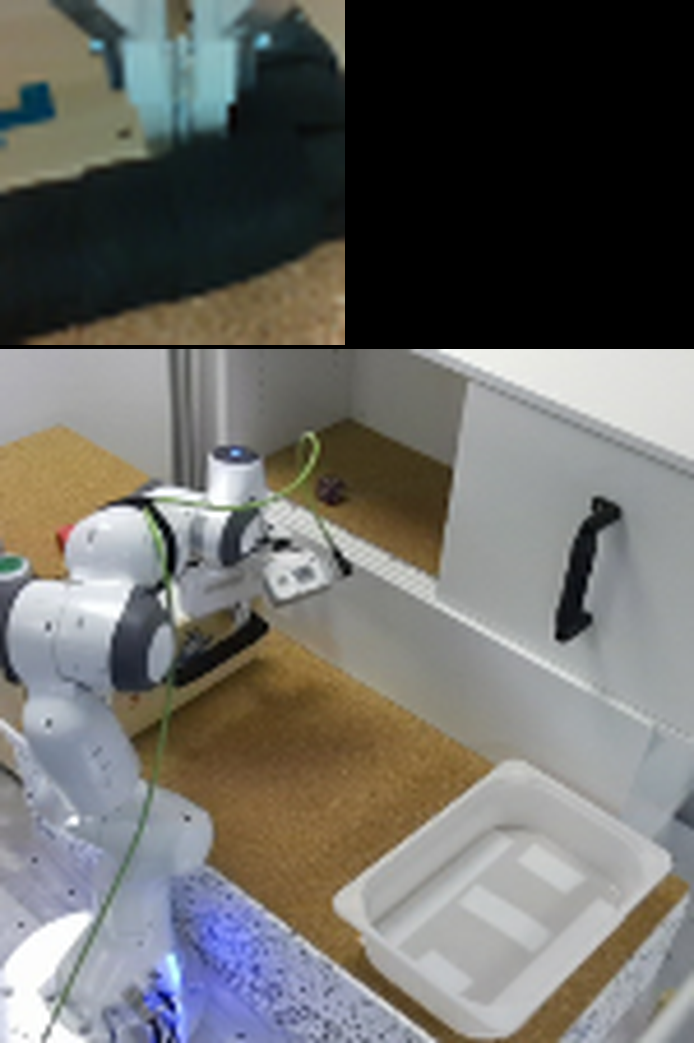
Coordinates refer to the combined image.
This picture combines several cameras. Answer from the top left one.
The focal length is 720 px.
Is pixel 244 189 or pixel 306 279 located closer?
pixel 244 189

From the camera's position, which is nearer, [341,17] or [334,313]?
[341,17]

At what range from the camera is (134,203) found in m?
0.154

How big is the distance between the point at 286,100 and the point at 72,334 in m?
0.156

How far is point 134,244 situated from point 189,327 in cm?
13.9

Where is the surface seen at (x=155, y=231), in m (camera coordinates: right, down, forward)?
(-0.004, 0.012, 0.152)

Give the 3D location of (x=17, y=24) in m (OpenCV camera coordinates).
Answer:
(-0.033, -0.031, 0.155)

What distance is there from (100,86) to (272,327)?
14.6cm

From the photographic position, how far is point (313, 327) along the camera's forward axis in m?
0.283

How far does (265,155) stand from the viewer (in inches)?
6.14

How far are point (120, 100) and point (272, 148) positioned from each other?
1.75 inches

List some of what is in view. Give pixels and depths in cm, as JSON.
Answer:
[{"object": "drawer", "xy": [17, 113], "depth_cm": 17.8}, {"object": "handle", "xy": [155, 231], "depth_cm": 15.2}]

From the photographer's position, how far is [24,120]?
18.0 centimetres

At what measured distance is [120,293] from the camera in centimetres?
15.9

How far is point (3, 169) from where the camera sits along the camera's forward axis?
0.194m

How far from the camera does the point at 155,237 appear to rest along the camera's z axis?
15.3 centimetres

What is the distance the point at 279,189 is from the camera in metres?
0.154
